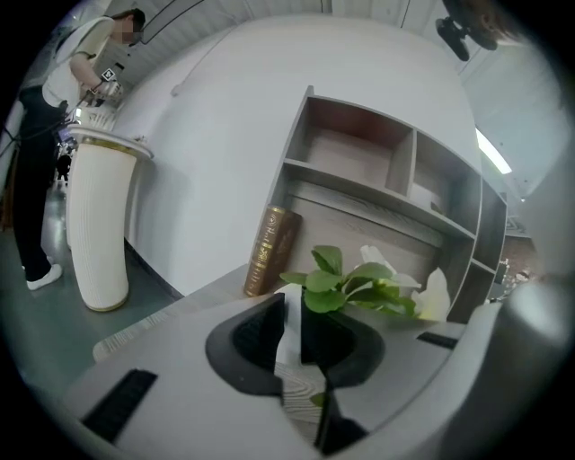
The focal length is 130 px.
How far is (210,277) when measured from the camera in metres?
0.518

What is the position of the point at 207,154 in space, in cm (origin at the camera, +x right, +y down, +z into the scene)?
(-35.3, -33.1, 49.4)

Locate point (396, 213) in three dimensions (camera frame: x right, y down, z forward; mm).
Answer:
(333, -52, 356)

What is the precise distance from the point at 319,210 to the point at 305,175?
0.397 ft

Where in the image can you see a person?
[50,135]

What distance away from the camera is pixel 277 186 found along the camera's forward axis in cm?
31.4

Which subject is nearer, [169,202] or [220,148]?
[220,148]

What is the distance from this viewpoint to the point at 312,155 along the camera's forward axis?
41.6cm

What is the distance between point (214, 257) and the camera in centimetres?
50.8

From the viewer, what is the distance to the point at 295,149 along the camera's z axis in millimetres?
343

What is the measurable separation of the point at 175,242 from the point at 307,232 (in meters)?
0.631

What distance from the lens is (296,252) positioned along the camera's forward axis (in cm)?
43.9

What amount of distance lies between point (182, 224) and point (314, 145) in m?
0.645

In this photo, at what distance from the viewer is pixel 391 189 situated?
330mm

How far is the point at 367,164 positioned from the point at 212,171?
584 millimetres

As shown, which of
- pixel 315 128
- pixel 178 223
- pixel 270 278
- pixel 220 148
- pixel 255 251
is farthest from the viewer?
pixel 178 223

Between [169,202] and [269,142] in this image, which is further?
[169,202]

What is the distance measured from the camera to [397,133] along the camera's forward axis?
279mm
